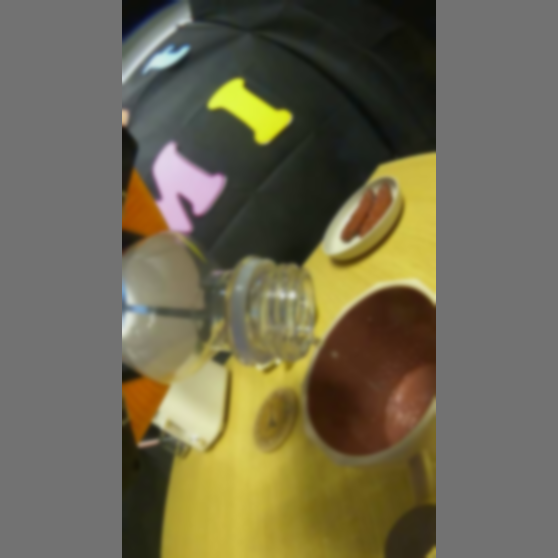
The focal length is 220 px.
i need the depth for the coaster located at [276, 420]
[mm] 262
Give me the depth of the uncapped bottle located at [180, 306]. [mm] 81
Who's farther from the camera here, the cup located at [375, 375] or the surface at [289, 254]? surface at [289, 254]
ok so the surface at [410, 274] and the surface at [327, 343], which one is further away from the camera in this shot surface at [410, 274]
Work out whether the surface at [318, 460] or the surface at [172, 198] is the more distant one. surface at [172, 198]
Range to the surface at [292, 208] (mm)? 663
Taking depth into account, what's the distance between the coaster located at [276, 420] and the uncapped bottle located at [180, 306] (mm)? 259
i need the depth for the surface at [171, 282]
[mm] 83
